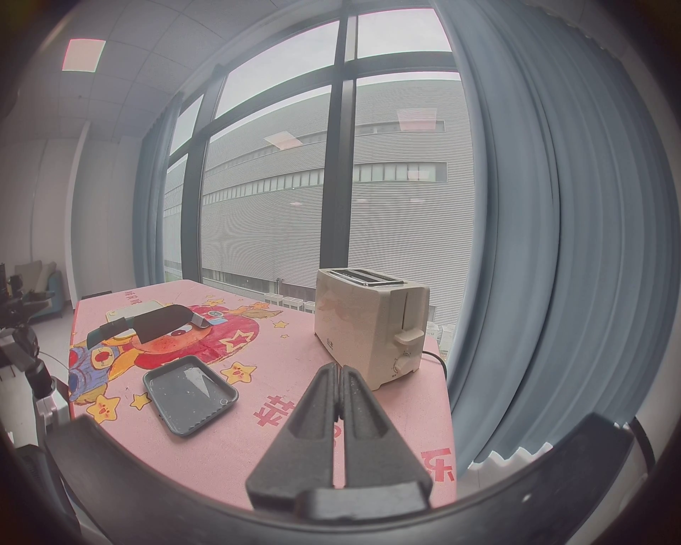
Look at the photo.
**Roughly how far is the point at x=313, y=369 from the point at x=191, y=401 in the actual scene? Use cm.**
about 20.6 cm

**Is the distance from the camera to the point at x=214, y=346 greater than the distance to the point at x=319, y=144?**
no

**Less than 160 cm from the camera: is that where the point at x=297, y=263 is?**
yes

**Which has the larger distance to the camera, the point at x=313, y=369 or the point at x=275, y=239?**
the point at x=275, y=239

